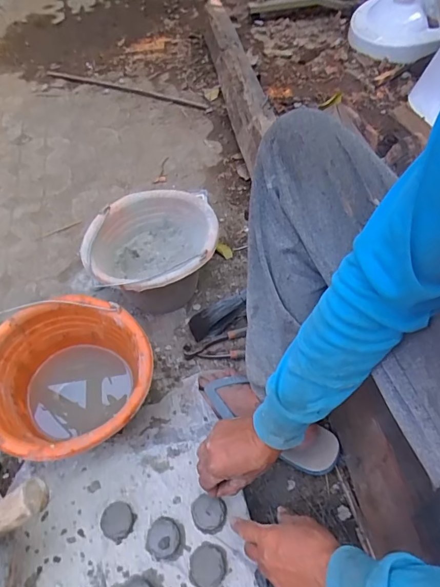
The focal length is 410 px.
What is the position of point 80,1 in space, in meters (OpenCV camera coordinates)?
(-0.645, -1.346, 1.878)

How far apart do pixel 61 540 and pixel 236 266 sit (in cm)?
60.3

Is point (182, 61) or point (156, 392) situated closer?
point (156, 392)

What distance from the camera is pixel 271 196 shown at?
0.503 meters

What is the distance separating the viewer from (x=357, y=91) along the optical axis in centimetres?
133.7

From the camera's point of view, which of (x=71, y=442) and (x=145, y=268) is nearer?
(x=71, y=442)

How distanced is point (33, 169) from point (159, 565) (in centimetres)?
107.4

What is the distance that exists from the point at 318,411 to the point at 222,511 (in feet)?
0.698

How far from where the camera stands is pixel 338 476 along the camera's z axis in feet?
2.151

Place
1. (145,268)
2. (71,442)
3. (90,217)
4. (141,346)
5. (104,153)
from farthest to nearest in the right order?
(104,153)
(90,217)
(145,268)
(141,346)
(71,442)

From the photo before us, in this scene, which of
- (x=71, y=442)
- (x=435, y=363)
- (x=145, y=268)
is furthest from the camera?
(x=145, y=268)

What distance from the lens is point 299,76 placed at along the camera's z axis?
1.377 m

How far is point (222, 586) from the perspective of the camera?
517 millimetres

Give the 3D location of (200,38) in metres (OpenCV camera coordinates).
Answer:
(-0.073, -0.970, 1.547)

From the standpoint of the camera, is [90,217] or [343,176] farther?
[90,217]

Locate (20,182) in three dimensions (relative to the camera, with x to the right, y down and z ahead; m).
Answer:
(-0.561, -0.312, 1.141)

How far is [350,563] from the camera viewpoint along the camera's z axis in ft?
1.261

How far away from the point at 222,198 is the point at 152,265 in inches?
11.73

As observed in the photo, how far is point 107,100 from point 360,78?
2.783 ft

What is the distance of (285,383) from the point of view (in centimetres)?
47.7

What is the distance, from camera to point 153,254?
35.16 inches

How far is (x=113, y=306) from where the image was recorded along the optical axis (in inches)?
25.68

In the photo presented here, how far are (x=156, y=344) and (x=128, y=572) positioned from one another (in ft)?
1.262
